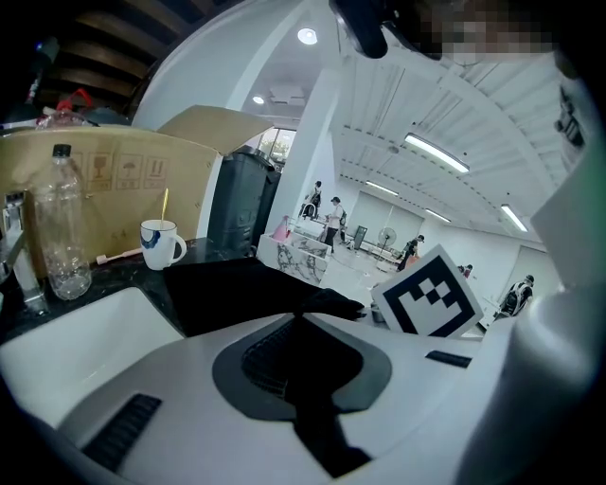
The dark bin seen at (240, 204) is at a depth of 3.1 feet.
Looking at the spot at (259, 245) and the spot at (434, 222), the camera sits closer to the spot at (259, 245).
The camera is separated from the spot at (380, 201) by 13.9 feet.
The depth offset of the spot at (353, 124) relative to the spot at (243, 250) is 3.2 feet.
The spot at (434, 222) and the dark bin seen at (240, 204) sit about 19.2 feet from each other.
The camera's distance to the spot at (294, 189) comes out to 4.2 feet.
The camera sees the spot at (418, 155) at a depth of 7.1 feet.
distance from the spot at (259, 245) to the spot at (243, 250) is roughly 1.2 feet
